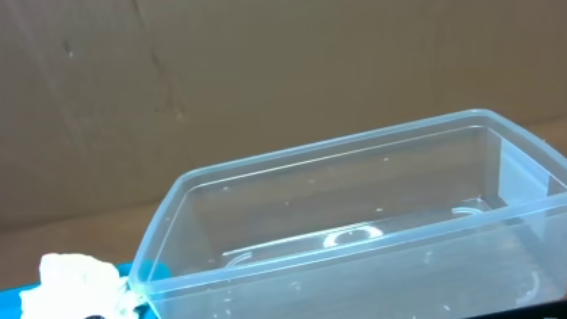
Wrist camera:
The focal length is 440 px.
Operator: distance the surface at [140, 95] and the surface at [148, 57]
Report lengths in centimeters.
Robot: 5.3
Operator: how far is it the surface at [318, 158] to the surface at [141, 157]
Report lengths in centimeters.
Robot: 31.2
Operator: Can you tell if the surface at [19, 143] is more than 100 cm away from the camera?
Robot: no
Operator: Distance of the surface at [19, 143] relative to the surface at [121, 318]? Report lengths in centimeters.
Robot: 37.9
Operator: Relative to the camera, is the surface at [318, 158] farther off than the surface at [127, 148]?
Robot: no
Operator: What's the depth to the surface at [121, 318]? Report lengths in centimeters.
Robot: 37.6
